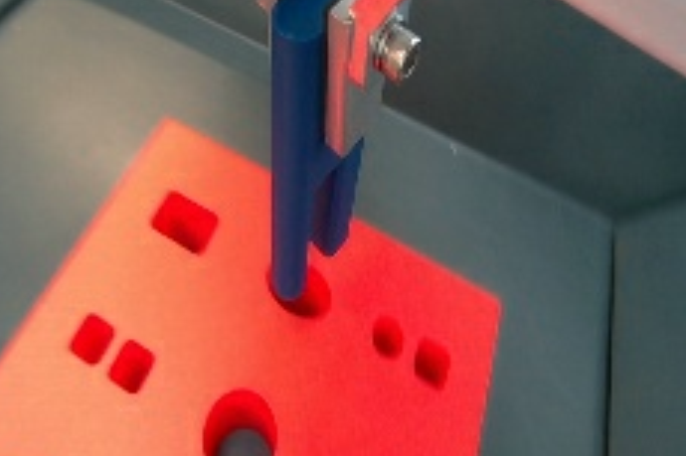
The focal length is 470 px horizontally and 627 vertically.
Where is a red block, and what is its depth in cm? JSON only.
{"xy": [114, 406], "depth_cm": 22.5}
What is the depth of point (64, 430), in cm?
21.8
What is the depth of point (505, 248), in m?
0.348
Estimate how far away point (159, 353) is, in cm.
23.9
